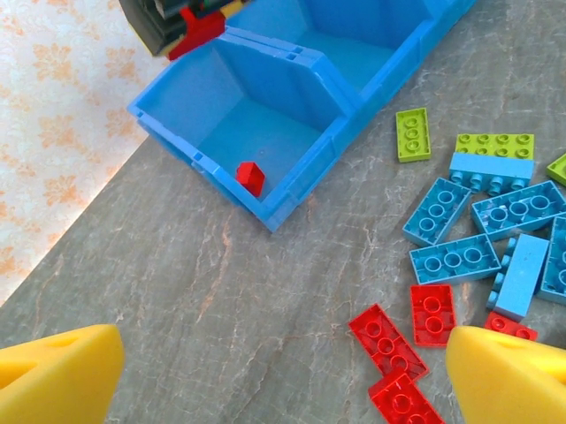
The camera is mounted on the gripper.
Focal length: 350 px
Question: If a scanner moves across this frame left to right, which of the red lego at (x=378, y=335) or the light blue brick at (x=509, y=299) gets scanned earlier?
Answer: the red lego

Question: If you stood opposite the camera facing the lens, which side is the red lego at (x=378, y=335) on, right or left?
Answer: left

